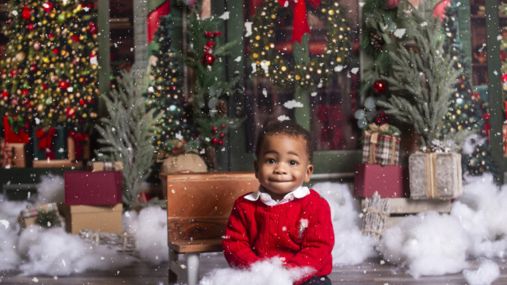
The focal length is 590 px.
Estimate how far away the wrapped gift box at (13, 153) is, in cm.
582.0
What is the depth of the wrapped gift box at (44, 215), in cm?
457.4
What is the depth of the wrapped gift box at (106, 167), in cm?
471.5
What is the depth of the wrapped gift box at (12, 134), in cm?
580.5
